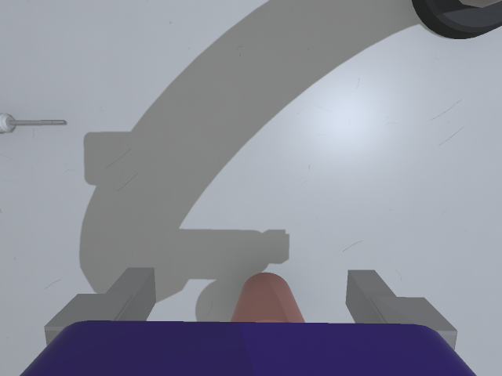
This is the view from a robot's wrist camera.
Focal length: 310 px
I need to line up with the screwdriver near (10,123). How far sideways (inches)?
8.2 in to the left

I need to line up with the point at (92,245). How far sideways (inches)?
5.9 in to the left

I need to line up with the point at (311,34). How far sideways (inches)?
2.0 in to the right

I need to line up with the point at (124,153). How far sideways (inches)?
4.5 in to the left

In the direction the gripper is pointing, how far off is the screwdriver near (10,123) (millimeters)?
Approx. 122 mm

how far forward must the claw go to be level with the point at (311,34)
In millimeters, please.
Approx. 129 mm

